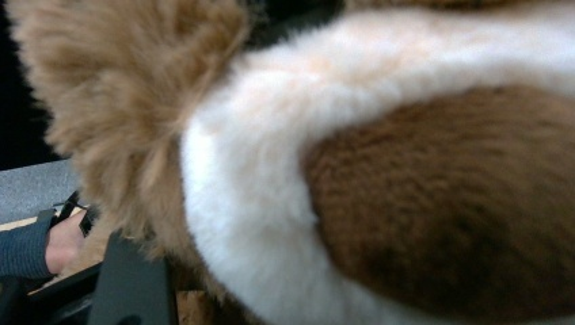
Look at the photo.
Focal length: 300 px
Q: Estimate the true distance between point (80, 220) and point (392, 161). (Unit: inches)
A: Approximately 16.4 inches
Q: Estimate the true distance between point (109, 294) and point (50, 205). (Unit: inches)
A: Approximately 60.1 inches
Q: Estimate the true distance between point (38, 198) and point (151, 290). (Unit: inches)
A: Approximately 62.9 inches
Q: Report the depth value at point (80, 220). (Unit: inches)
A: Approximately 14.1 inches
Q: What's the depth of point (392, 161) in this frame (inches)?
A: Approximately 2.0 inches
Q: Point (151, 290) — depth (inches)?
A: Approximately 2.6 inches
